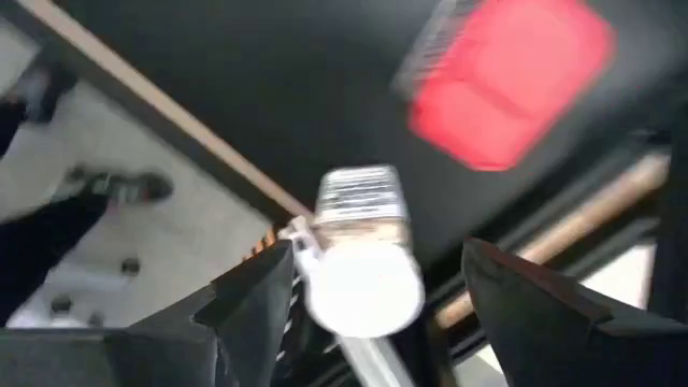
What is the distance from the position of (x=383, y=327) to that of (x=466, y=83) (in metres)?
0.107

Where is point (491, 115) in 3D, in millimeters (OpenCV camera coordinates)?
(57, -32, 138)

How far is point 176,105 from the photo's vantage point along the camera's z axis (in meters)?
0.222

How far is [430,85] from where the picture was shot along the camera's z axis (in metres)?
0.137

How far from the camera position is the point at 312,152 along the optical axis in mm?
234

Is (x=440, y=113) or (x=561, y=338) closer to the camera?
(x=561, y=338)

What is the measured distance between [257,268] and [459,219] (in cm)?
19.8

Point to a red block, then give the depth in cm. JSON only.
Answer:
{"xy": [505, 80], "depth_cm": 13.2}

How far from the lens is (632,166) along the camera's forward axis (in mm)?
212

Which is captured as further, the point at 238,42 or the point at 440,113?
the point at 238,42

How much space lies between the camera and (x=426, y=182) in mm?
241

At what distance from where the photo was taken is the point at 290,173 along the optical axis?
241 mm

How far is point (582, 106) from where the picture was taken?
21.6cm

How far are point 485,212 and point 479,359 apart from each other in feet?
0.453

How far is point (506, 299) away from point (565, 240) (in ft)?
0.679

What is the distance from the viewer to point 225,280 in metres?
0.076

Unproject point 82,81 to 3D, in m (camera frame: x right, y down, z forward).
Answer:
(-0.166, -0.071, 0.216)

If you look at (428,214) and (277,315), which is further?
(428,214)

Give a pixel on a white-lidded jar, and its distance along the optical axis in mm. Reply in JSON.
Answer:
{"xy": [360, 270], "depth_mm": 146}
